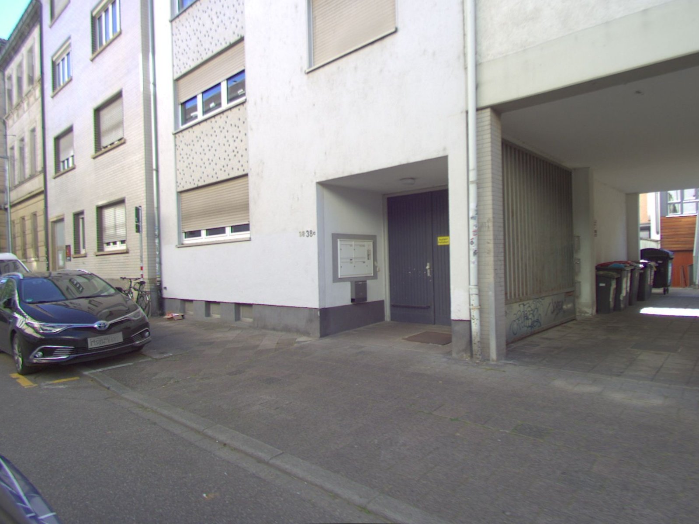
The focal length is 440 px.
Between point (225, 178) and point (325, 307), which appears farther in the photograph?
point (225, 178)

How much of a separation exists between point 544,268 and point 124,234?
11.7m

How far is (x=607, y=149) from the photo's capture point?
7821 mm

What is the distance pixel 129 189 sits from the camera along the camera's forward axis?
12572mm

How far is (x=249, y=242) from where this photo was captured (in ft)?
29.6

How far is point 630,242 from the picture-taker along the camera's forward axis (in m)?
13.6

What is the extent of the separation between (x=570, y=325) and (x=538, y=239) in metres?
1.85

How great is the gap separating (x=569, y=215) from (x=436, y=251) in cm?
273

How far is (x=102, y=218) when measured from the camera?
47.5ft

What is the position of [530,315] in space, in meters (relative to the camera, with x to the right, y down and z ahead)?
(2.89, 0.84, 6.90)

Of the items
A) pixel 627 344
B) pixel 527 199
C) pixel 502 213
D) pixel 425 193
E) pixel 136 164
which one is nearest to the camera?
pixel 502 213

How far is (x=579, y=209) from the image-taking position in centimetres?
920

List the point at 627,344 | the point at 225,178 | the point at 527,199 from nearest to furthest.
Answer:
the point at 627,344 < the point at 527,199 < the point at 225,178

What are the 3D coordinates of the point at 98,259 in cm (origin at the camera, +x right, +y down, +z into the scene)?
(-813, -7, 1427)

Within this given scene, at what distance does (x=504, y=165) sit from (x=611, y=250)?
26.5ft

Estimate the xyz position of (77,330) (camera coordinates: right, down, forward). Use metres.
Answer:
(-3.94, 0.96, 6.40)

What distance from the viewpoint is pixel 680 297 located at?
12.3m

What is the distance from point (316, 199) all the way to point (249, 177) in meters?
2.04

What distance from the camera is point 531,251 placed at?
23.0 ft

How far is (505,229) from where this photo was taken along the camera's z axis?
5.80 m

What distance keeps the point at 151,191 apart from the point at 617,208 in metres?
13.2

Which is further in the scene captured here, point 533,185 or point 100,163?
point 100,163

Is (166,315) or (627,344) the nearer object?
(627,344)
